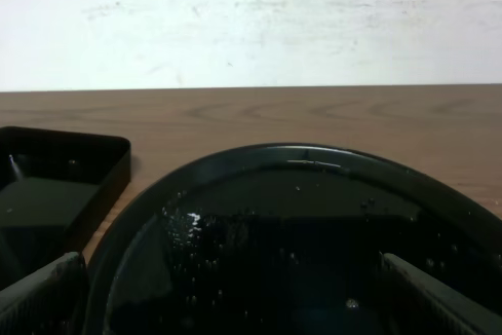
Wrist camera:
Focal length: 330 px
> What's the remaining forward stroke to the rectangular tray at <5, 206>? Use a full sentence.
Depth-wise, along the approach, the rectangular tray at <5, 206> lies in front of the fingers by 0.220 m.
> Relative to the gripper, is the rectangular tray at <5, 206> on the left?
Yep.
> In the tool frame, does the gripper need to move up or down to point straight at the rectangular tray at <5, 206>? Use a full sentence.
For pointing at the rectangular tray at <5, 206>, the required vertical shift in the gripper's own frame is down.
